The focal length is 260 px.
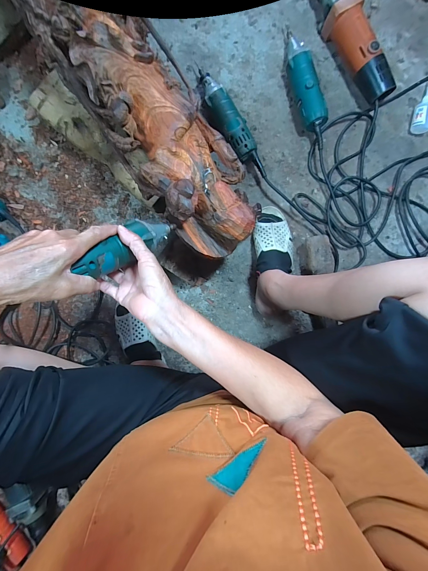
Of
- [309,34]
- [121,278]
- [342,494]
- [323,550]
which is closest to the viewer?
[323,550]

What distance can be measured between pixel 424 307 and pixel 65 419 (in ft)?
1.288

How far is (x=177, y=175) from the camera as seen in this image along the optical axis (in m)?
0.418

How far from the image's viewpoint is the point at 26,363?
13.12 inches

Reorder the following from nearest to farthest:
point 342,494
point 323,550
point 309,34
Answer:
point 323,550
point 342,494
point 309,34

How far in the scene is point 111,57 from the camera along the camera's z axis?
39.8 centimetres

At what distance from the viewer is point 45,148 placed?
0.599 meters

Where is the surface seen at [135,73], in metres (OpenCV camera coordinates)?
(-0.124, -0.334, 0.404)

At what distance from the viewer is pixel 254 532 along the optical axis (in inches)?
6.88

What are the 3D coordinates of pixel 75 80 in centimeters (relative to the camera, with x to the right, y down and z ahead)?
(-22.9, -33.8, 42.3)

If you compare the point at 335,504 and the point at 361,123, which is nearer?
the point at 335,504

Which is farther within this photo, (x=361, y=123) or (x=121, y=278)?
(x=361, y=123)

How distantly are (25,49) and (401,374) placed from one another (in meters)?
0.921

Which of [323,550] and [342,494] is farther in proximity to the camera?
[342,494]

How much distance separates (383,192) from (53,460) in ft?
2.529

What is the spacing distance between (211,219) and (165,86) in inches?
8.70

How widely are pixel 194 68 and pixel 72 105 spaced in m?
0.281

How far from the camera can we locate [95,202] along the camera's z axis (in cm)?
59.8

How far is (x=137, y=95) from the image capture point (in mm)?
411

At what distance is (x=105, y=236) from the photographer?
31.9 centimetres

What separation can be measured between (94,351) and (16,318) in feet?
0.647

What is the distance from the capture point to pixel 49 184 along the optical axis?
0.600 meters

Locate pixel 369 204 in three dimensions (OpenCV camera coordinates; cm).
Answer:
(36.0, -18.6, 59.1)
